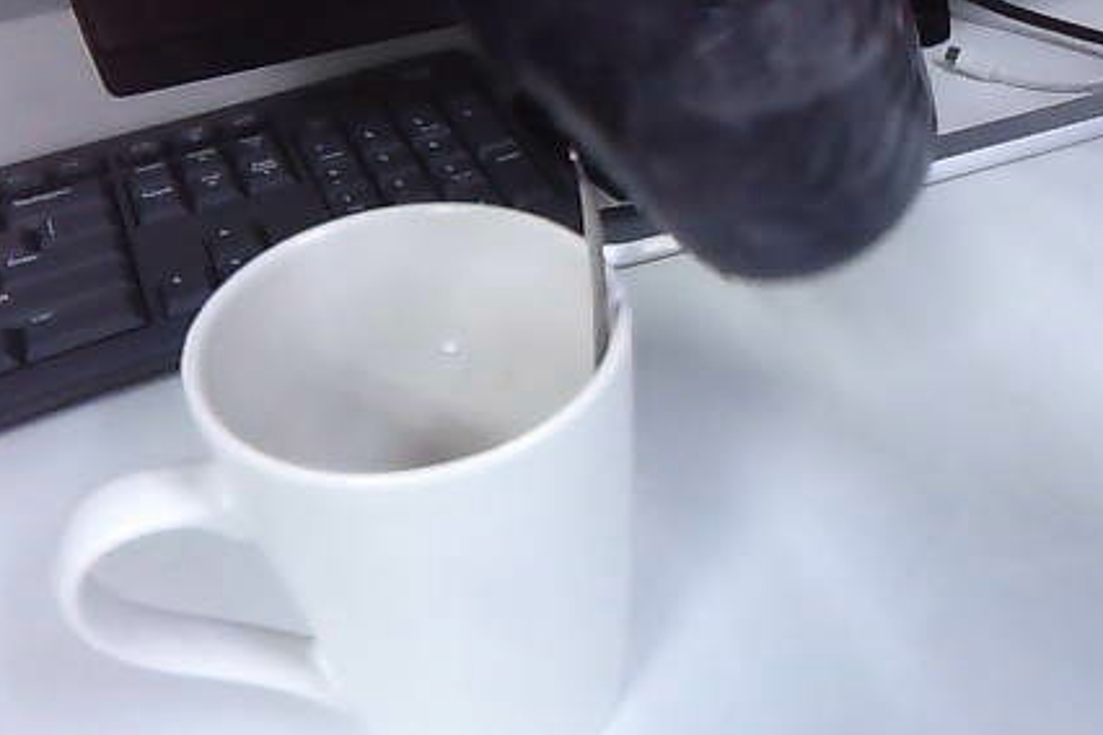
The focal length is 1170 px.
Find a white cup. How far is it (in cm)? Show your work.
Position in the image: (415, 430)
Endpoints: (309, 696), (501, 210)
Size in pixels = sqrt((501 - 309)^2 + (696 - 210)^2) = 523 px
Real size ≈ 12.3 cm
Depth = focal length * real size / size in pixels = 1170 * 12.3 / 523 = 27.5 cm
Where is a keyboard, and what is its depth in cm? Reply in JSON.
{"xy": [37, 285], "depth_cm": 39.5}
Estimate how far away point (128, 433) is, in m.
0.381
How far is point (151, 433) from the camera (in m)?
0.380
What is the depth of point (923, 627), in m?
0.323
